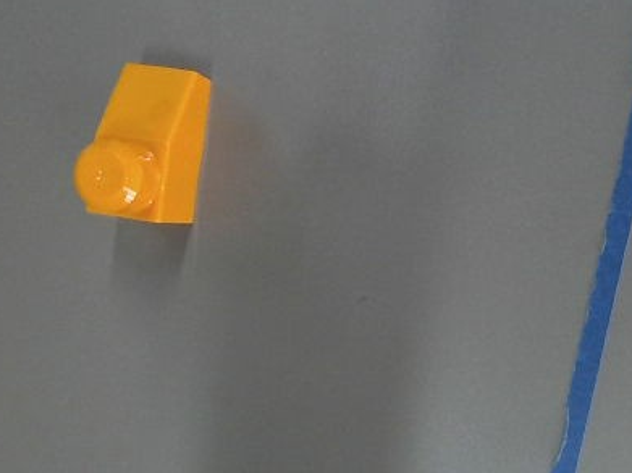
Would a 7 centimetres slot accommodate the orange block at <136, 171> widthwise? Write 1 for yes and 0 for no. 1
